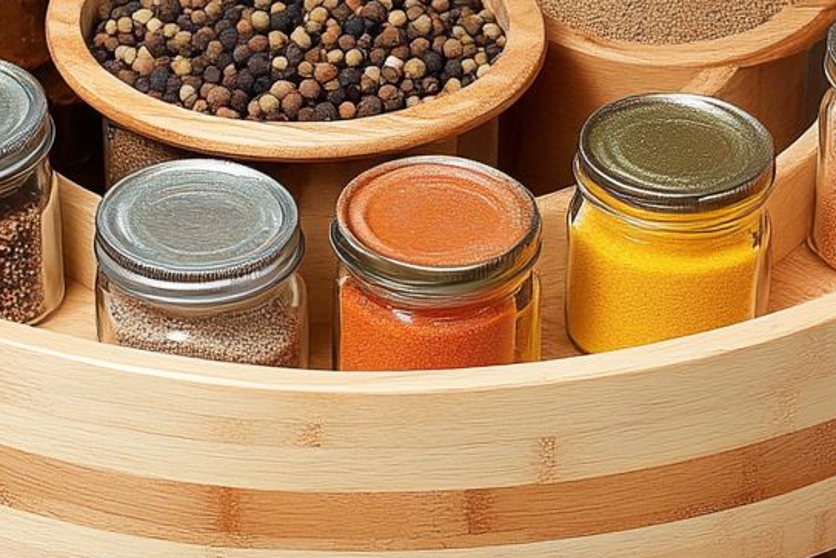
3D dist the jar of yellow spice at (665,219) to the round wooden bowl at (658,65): 5 in
